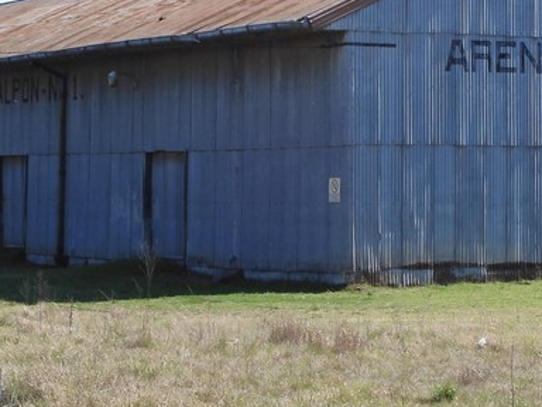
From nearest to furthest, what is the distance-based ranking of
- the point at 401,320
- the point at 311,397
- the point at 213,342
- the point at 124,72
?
1. the point at 311,397
2. the point at 213,342
3. the point at 401,320
4. the point at 124,72

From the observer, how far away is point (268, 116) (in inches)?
1150

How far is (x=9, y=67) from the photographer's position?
3627 centimetres

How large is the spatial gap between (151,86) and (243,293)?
661 cm

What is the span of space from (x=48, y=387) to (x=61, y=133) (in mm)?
21872

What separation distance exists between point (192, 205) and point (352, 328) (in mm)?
13024

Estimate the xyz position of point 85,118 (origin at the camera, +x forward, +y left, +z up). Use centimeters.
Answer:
(3392, 447, 206)

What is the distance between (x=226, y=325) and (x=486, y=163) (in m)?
12.0

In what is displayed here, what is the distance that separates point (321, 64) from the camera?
92.4 ft

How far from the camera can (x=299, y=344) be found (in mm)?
16793

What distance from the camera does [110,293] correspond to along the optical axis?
27.2 meters

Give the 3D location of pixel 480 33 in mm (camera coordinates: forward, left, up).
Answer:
(29659, -4443, 3605)

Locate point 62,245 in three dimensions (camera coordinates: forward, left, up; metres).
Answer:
(34.60, 5.10, -1.02)

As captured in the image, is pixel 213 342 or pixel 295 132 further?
pixel 295 132

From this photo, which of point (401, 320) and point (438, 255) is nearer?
point (401, 320)

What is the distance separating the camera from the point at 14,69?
119 feet

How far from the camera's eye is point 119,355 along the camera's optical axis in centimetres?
1581

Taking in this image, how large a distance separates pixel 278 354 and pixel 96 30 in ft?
65.9

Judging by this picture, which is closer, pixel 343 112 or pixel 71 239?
pixel 343 112

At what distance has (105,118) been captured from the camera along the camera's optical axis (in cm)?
3328

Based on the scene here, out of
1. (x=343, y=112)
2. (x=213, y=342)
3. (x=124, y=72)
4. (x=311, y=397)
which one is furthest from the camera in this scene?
(x=124, y=72)

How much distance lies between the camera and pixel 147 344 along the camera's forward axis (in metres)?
16.8

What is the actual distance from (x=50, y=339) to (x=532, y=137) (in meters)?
15.8
